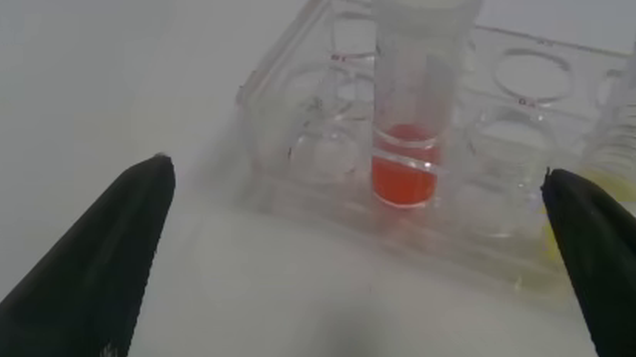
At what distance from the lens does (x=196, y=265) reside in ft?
0.749

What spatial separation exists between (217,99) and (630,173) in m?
0.215

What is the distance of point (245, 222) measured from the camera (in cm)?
24.2

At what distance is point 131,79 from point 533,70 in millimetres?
244

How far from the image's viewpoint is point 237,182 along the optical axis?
0.257m

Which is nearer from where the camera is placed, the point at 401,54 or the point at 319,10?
the point at 401,54

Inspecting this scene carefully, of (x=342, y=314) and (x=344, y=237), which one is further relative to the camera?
(x=344, y=237)

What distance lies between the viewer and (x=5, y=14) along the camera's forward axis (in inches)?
14.50

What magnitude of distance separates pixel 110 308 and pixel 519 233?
0.179 meters

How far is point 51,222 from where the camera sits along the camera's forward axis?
249 mm

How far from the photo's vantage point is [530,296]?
209 millimetres

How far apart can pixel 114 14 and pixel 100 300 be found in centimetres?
32.6

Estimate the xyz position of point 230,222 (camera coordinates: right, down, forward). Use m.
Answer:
(-0.043, 0.022, 0.243)

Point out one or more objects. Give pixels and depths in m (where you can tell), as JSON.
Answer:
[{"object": "clear rack", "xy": [288, 119]}, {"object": "red-pigment test tube", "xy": [421, 88], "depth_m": 0.172}]

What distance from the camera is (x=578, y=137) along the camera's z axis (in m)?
0.260

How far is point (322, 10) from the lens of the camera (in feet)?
1.132

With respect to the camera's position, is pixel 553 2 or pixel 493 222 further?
pixel 553 2

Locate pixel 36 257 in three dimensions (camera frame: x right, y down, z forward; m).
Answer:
(-0.135, 0.038, 0.237)
